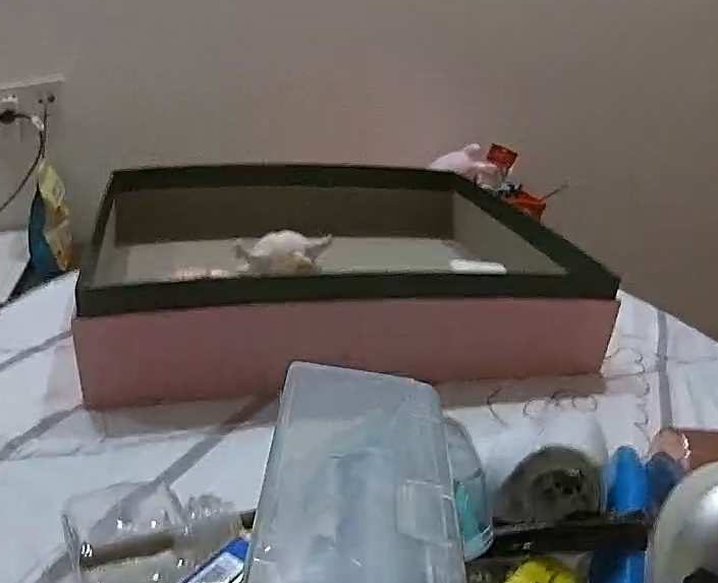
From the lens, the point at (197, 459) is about 23.7 cm away.
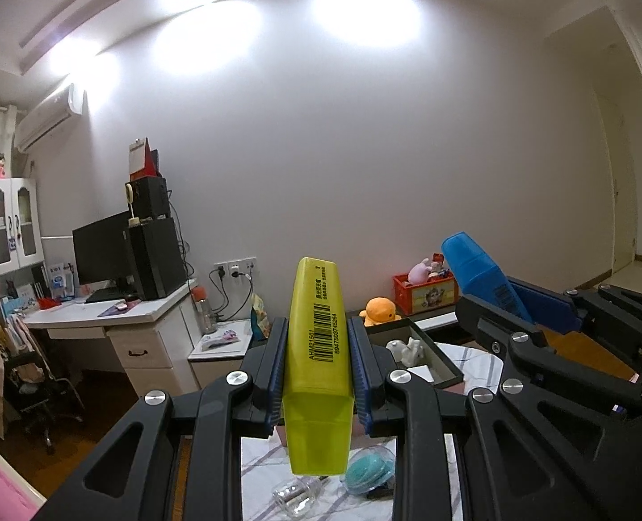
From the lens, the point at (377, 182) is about 142.0 cm away.
